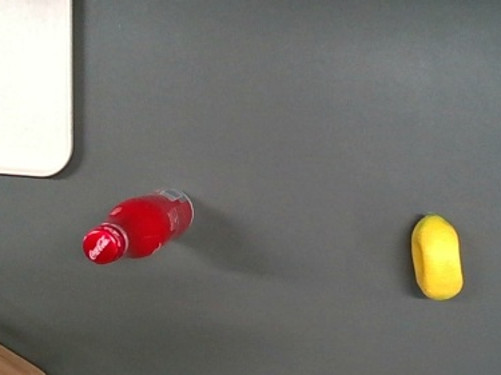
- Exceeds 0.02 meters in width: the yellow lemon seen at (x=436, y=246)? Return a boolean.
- True
